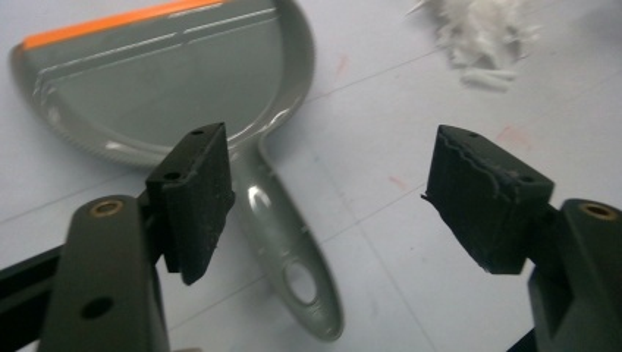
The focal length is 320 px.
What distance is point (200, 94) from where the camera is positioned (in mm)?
219

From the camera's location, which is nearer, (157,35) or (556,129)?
(157,35)

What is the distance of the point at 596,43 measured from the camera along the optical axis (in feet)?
1.00

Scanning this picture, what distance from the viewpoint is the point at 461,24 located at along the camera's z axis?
0.29 m

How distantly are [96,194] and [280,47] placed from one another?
0.16 m

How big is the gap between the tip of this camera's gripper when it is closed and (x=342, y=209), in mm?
101

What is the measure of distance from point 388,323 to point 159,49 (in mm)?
237

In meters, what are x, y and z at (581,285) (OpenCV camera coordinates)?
(0.050, 0.020, 0.058)

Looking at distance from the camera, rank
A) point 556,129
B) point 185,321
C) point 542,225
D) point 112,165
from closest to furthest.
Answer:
point 542,225, point 185,321, point 112,165, point 556,129

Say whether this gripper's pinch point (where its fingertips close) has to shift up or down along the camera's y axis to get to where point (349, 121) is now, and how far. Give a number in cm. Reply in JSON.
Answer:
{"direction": "up", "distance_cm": 3.5}

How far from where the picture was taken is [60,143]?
19.1cm

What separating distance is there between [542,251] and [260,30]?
238mm

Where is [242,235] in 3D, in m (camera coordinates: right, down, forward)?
(-0.040, 0.035, 0.188)

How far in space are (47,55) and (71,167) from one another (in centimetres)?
8.6

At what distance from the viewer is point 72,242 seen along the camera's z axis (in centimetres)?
6.3

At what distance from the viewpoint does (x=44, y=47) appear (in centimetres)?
21.2

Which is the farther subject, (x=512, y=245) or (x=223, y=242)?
(x=223, y=242)

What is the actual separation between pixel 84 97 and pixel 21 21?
76mm

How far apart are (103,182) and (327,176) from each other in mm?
136

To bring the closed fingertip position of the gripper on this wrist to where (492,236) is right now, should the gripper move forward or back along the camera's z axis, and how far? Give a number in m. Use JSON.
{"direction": "back", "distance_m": 0.029}

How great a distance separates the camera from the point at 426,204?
214 mm

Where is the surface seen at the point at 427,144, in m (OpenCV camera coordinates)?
(0.085, -0.023, 0.231)

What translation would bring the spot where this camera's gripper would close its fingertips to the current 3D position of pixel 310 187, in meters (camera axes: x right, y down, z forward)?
(-0.005, 0.012, 0.099)

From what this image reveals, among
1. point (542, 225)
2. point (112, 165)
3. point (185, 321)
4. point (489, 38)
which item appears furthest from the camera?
point (489, 38)

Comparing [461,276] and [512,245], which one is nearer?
[512,245]

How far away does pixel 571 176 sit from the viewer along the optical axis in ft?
0.79

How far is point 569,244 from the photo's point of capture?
0.07 meters
